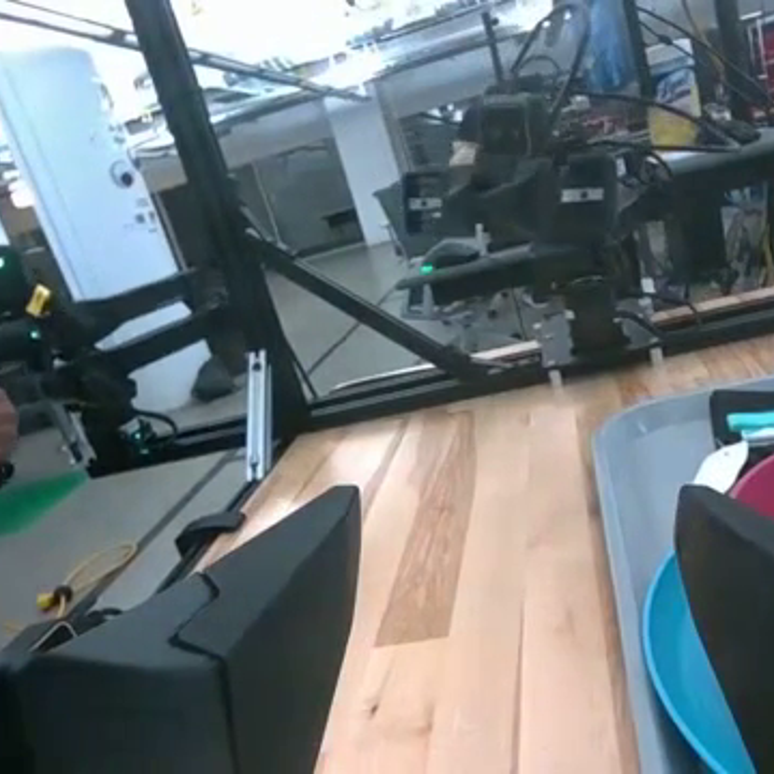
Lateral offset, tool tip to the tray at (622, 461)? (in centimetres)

Seen from the wrist camera, the tray at (622, 461) is offset from the fingertips by 11.6 cm to the right.

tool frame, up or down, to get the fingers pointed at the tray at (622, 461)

To aim directly at the tray at (622, 461), the end effector must shift, in its own frame, down.

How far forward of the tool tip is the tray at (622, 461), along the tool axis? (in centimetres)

The tray at (622, 461) lies ahead of the gripper tips, along the gripper axis, by 38.2 cm.

